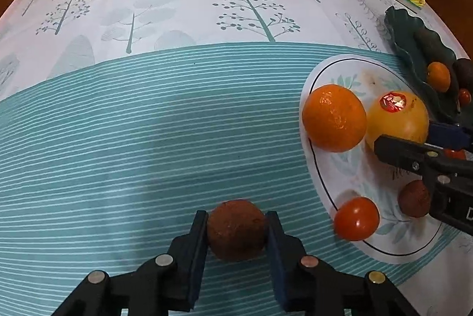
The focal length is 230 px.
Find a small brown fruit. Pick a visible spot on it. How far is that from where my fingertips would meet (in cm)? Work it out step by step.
Where the fingertips would meet: at (232, 220), depth: about 13.1 cm
Small brown fruit: at (237, 235), depth: about 9.9 cm
Forward = object depth - fingertip depth = 9.9 - 13.1 = -3.2 cm
Right of the fingertips: about 0.2 cm
Down from the fingertips: about -0.1 cm
Distance = sqrt(forward^2 + right^2 + down^2) = sqrt((-3.2)^2 + 0.2^2 + (-0.1)^2) = 3.2 cm
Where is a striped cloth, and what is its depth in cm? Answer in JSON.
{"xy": [86, 140], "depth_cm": 13.4}
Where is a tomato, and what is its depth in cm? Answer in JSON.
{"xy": [356, 219], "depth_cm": 11.5}
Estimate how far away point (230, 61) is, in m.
0.168
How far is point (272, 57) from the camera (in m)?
0.175
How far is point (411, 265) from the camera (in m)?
0.129
